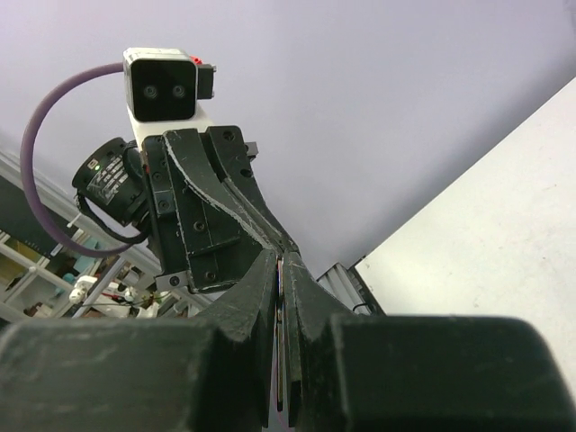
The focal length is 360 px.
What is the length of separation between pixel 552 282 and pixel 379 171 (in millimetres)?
406

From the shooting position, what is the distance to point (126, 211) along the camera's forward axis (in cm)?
27.8

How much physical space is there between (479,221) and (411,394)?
77.3 cm

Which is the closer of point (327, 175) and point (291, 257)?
point (291, 257)

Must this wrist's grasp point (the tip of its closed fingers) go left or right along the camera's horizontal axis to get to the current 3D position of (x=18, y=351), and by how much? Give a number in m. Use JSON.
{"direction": "left", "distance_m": 0.021}

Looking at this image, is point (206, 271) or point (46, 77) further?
point (46, 77)

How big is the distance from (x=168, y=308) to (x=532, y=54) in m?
1.410

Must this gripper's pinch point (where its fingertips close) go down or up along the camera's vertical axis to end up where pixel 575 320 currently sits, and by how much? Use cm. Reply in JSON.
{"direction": "down", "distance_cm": 12.8}

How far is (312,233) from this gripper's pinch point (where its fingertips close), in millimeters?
722

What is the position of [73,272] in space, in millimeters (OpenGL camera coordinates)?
(-1681, -454, -2774)

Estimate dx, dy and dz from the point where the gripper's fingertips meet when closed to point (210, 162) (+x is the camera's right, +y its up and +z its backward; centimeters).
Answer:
(-4.5, 5.2, -7.4)

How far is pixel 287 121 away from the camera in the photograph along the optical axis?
739 millimetres

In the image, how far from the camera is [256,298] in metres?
0.092

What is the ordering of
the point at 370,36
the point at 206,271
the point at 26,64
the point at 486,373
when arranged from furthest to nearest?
the point at 370,36
the point at 26,64
the point at 206,271
the point at 486,373

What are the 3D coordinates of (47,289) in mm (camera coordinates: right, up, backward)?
(-1789, -558, -2625)

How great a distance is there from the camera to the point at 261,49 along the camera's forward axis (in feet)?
2.200

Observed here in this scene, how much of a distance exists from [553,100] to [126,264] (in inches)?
44.76

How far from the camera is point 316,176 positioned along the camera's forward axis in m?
0.805

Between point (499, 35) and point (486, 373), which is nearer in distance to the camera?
point (486, 373)

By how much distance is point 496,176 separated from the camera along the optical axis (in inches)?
29.45

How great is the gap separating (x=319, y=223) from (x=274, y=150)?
0.216 meters

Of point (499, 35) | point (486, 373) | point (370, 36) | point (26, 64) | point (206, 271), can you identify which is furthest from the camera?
point (499, 35)

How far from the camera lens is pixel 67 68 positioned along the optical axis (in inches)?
24.31

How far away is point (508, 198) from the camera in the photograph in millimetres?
690

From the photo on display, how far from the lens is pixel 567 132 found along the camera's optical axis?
69.5cm

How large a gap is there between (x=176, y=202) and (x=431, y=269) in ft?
2.046

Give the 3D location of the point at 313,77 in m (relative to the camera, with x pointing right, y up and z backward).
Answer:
(0.055, 0.276, -0.711)
